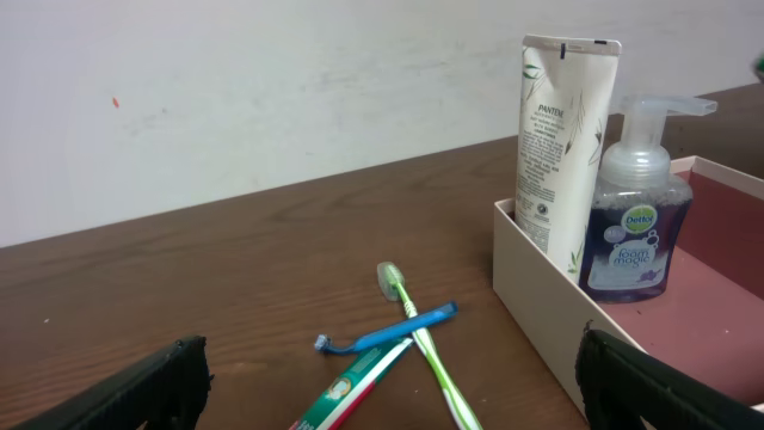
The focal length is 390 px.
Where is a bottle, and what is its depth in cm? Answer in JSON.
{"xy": [642, 196], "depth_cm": 27.3}
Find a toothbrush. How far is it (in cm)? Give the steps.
Location: (401, 329)
Endpoints: (316, 349), (455, 314)
Size in the image = √((455 - 316)² + (349 - 314)²) = 143 px
Actual size ≈ 11.8 cm
Distance = focal length × actual size / size in the image = 390 × 11.8 / 143 = 32.2 cm
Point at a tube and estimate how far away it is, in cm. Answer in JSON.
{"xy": [568, 65], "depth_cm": 22.3}
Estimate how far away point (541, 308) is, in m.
0.27
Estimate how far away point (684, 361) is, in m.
0.27
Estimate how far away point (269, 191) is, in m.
0.61
